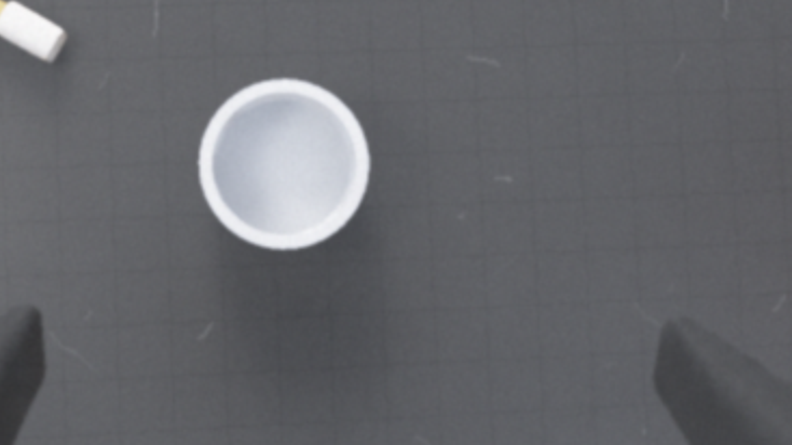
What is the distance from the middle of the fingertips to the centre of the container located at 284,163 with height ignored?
4.0 cm
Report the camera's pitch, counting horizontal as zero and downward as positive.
82 degrees
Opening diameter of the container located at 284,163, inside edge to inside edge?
4.6 cm
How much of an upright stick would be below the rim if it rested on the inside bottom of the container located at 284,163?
2.1 cm
